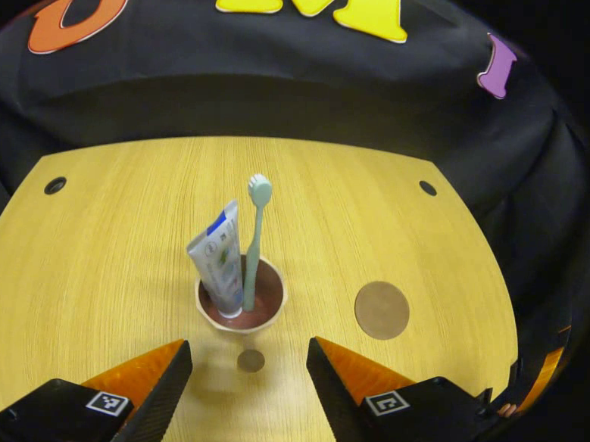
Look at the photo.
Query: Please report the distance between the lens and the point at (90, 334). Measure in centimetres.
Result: Roughly 16.8 cm from the viewpoint.
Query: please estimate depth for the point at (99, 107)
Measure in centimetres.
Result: Around 29.2 cm.
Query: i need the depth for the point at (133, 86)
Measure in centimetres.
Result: About 28.9 cm from the camera.
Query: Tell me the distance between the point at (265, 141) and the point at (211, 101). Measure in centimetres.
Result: Approximately 16.6 cm.
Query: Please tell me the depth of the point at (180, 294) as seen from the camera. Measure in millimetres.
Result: I'd say 242 mm.
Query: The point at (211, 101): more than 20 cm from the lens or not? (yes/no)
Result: yes
